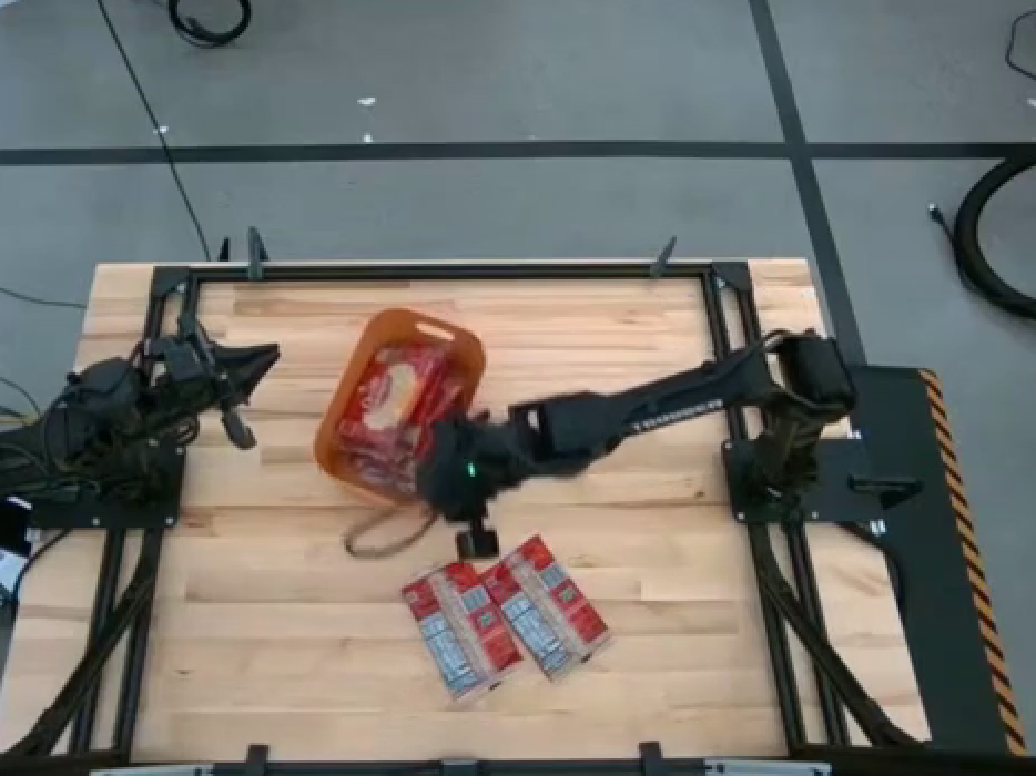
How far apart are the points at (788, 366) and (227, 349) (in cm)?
62.7
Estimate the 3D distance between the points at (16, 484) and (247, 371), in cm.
32.5
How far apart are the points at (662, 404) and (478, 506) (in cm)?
26.1
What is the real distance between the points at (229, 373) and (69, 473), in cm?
26.2
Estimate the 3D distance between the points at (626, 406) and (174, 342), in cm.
50.0
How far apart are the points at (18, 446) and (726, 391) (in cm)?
77.2
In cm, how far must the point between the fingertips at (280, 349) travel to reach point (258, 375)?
4.2
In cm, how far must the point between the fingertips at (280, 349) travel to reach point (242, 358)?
4.6
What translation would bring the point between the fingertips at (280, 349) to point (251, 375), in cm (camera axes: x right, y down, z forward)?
-2.9, 3.3, -2.3
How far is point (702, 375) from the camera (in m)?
0.684
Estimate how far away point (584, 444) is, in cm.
70.9
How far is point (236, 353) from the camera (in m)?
0.860
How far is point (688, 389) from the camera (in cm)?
68.5
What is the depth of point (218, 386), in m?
0.837
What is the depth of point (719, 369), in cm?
67.8
